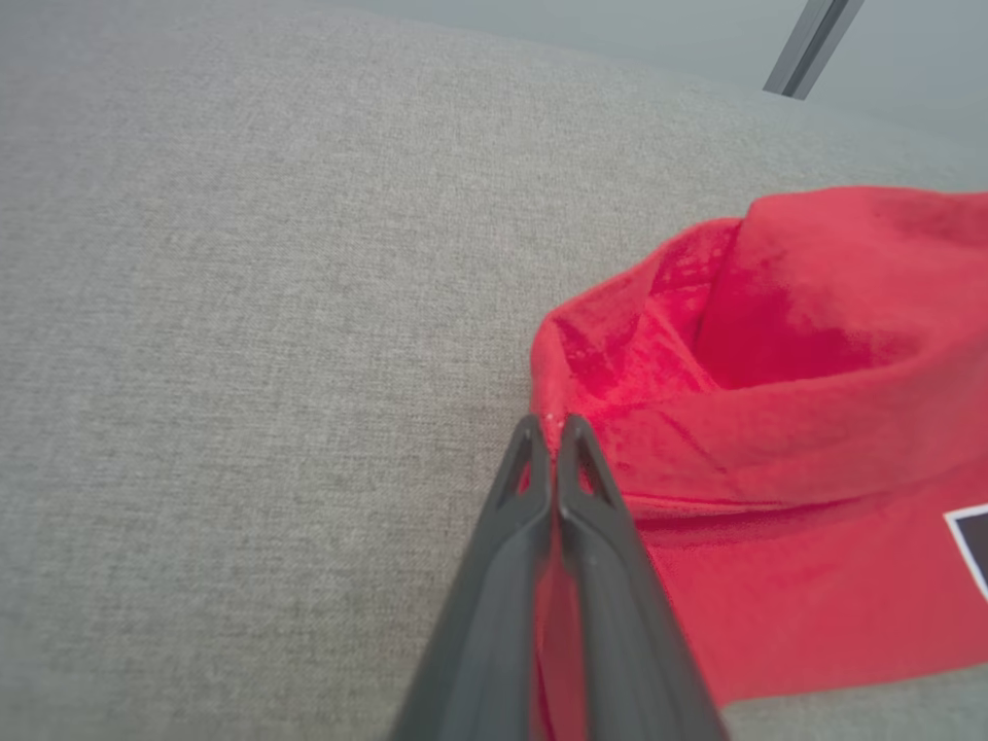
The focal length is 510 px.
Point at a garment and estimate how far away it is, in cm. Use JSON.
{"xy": [890, 379], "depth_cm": 11.8}
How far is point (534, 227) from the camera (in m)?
0.191
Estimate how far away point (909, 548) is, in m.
0.150
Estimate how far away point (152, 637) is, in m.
0.103
